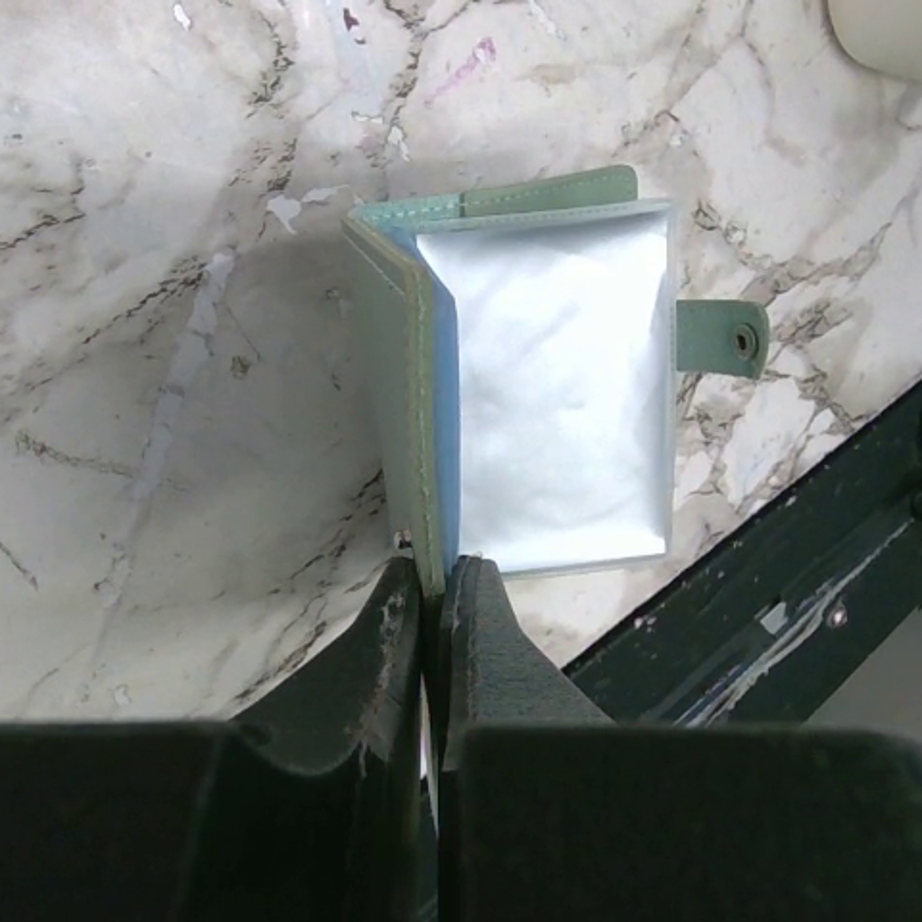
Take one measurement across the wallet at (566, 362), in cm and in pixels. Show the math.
True size ~ 9.6 cm
Opposite edges: (537, 182), (600, 566)
Size in the image = sqrt((600 - 537)**2 + (566 - 182)**2) = 389 px
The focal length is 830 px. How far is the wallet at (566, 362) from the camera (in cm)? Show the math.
Depth = focal length * true size / size in the image = 830 * 9.6 / 389 = 20.5 cm
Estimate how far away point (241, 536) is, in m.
0.210
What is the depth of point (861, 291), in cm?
34.2
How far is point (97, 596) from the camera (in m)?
0.192
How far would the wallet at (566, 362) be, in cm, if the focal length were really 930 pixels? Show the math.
Depth = focal length * true size / size in the image = 930 * 9.6 / 389 = 23.0 cm
